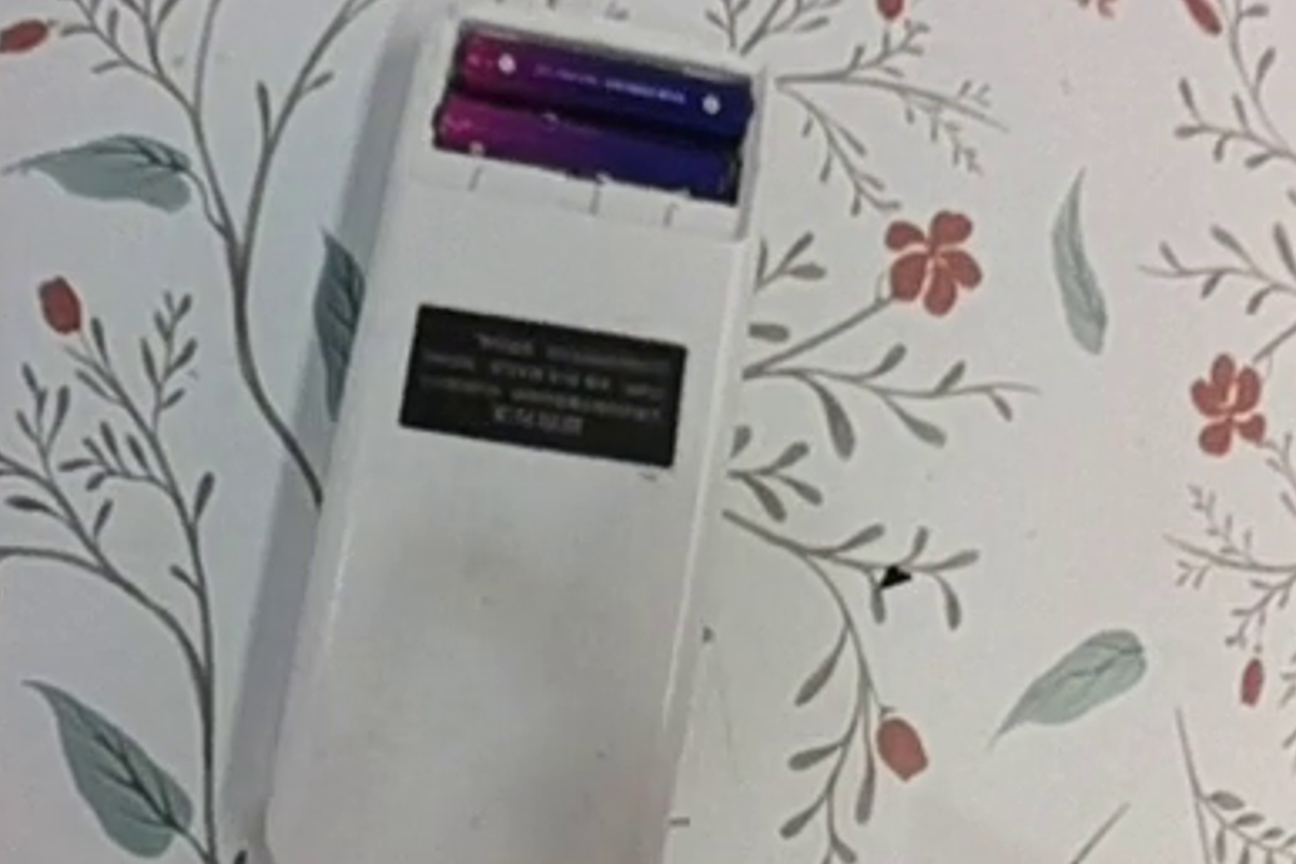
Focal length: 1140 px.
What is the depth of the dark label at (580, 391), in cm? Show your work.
Real size ≈ 3.6 cm
Endpoints: (411, 365), (679, 407)
Size in the image = sqrt((679 - 411)^2 + (407 - 365)^2) = 271 px
Distance = focal length * real size / size in the image = 1140 * 3.6 / 271 = 15.1 cm
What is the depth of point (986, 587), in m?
0.170
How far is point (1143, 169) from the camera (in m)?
0.184
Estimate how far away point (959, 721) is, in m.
0.167
